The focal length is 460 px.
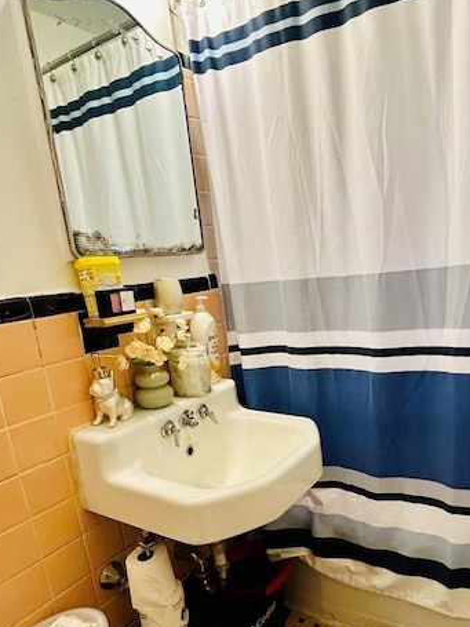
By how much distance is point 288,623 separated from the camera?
4.86ft

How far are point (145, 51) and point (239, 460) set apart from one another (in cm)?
116

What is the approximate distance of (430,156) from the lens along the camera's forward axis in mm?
1112

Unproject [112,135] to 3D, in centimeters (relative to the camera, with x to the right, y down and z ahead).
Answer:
(-30, -43, 129)

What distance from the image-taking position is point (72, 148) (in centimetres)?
118

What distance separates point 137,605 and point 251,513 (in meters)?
0.43

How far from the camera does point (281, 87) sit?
1.33 m

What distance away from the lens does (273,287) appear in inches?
55.6

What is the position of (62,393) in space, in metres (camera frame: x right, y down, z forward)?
(-0.39, 0.20, 1.08)

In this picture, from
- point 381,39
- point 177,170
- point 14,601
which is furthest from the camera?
point 177,170

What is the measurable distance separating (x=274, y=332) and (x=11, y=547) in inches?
34.4

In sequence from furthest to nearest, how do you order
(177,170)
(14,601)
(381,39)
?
(177,170), (381,39), (14,601)

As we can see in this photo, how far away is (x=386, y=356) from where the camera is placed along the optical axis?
1.20 meters

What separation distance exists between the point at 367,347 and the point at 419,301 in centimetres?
19

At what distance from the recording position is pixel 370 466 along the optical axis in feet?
4.11

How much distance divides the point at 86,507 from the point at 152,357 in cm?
40

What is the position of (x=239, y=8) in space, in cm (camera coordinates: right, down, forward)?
(3, -81, 140)

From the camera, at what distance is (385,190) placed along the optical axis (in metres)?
1.18

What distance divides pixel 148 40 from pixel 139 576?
1402mm

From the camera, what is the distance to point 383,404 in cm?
121

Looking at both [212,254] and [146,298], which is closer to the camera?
[146,298]

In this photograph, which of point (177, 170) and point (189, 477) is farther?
point (177, 170)
